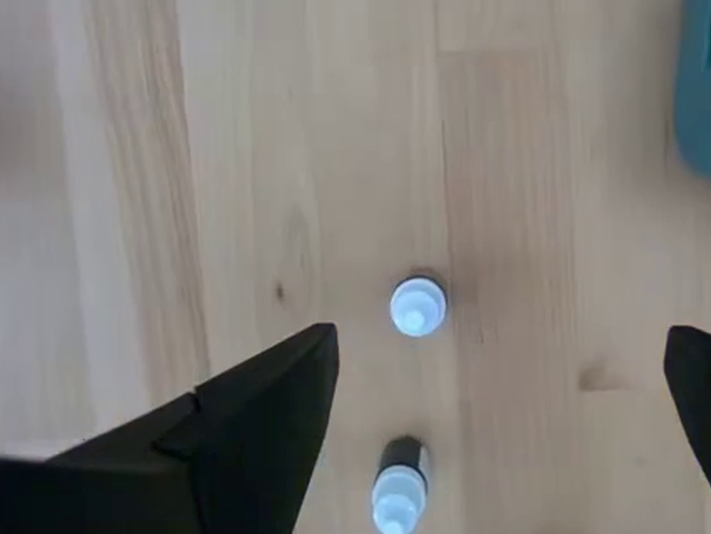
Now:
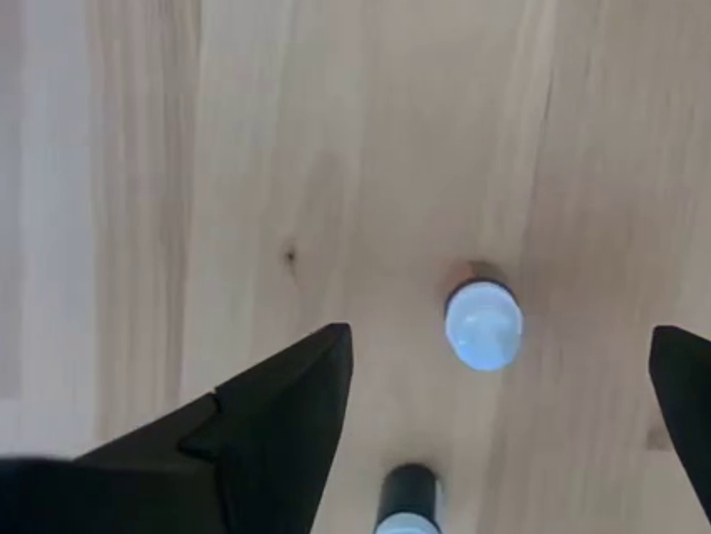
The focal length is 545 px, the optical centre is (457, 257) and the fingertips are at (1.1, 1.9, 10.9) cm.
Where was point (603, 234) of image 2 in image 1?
[507, 230]
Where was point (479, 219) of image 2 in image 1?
[412, 236]
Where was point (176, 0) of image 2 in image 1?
[168, 125]
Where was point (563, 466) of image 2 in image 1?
[518, 417]
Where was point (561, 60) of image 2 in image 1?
[447, 114]
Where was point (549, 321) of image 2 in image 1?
[481, 303]
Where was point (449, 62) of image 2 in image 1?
[366, 129]
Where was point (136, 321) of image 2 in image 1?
[173, 365]
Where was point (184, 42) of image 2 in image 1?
[178, 152]
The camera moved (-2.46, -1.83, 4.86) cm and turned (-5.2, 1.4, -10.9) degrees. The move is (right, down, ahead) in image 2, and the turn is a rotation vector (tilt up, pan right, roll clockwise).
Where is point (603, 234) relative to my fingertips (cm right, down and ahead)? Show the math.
Same point in image 1: (507, 230)
Lens distortion: small
Without the rotation = (507, 230) rotated by (5.2, -1.4, 10.9) degrees = (503, 189)
Shift in x = 503 − 603 = -100 px
Pixels from centre = 503 − 457 = 46 px
Depth = (focal length × move right − pixels from centre × move ahead) / shift = (545 × (-2.46) − 46 × 4.86) / (-100) = (-1340.7 − 223.56) / (-100) = -1564.26 / (-100) = 15.6 cm
Right of the camera = (x − centre x) × depth / focal length = (603 − 457) × 15.6 / 545 = 4.2 cm
Down from the camera = (y − centre y) × depth / focal length = (234 − 257) × 15.6 / 545 = -0.7 cm
From the fingertips = (right, down, depth) − fingertips = (4.2, -0.7, 15.6) − (1.1, 1.9, 10.9) = (3.1, -2.6, 4.7) cm
If I closed now, would that point be between the fingertips? no
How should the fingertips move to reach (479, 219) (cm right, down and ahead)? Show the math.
Same point in image 1: (412, 236)
Lens distortion: small
Without the rotation = (412, 236) rotated by (5.2, -1.4, 10.9) degrees = (408, 177)
Shift in x = 408 − 479 = -71 px
Pixels from centre = 408 − 457 = -49 px
Depth = (focal length × move right − pixels from centre × move ahead) / shift = (545 × (-2.46) − (-49) × 4.86) / (-71) = (-1340.7 − (-238.14)) / (-71) = -1102.56 / (-71) = 15.5 cm
Right of the camera = (x − centre x) × depth / focal length = (479 − 457) × 15.5 / 545 = 0.6 cm
Down from the camera = (y − centre y) × depth / focal length = (219 − 257) × 15.5 / 545 = -1.1 cm
From the fingertips = (right, down, depth) − fingertips = (0.6, -1.1, 15.5) − (1.1, 1.9, 10.9) = (-0.5, -3.0, 4.6) cm
If I closed now, would that point be between the fingertips? no
